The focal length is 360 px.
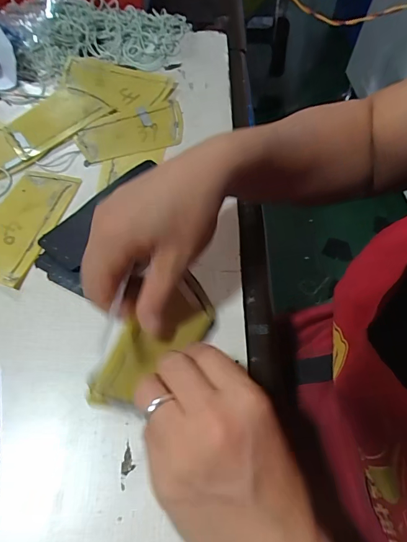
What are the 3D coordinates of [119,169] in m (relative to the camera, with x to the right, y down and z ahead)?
(-0.085, -0.103, 0.368)

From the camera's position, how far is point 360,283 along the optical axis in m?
0.237

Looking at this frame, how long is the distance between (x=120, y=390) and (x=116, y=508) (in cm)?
7.4

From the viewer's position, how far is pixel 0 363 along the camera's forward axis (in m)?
0.275

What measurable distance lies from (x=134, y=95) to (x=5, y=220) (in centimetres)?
20.1

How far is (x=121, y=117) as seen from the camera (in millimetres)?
401

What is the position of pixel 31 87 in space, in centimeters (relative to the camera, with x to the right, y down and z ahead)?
(-19.8, -21.2, 41.8)

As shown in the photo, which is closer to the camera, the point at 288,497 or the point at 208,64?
the point at 288,497

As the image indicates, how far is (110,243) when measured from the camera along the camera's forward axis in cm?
22.3

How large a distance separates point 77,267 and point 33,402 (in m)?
0.110

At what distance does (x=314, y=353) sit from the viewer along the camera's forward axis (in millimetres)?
368

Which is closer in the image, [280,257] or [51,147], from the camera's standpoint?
[51,147]

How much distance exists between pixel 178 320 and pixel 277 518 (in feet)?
0.465

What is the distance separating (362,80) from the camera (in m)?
1.435

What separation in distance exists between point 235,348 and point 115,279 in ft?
0.372

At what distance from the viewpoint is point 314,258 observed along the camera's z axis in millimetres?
1180

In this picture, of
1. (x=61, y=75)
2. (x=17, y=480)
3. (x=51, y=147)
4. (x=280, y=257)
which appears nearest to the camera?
(x=17, y=480)

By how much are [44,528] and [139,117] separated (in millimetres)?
374

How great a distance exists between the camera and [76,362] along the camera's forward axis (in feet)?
0.920

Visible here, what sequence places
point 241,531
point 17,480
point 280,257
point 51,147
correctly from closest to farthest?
point 241,531 < point 17,480 < point 51,147 < point 280,257

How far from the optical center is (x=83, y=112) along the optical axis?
1.290 feet

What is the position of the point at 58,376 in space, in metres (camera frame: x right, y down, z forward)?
(-0.109, 0.079, 0.275)

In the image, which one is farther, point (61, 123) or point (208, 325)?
point (61, 123)
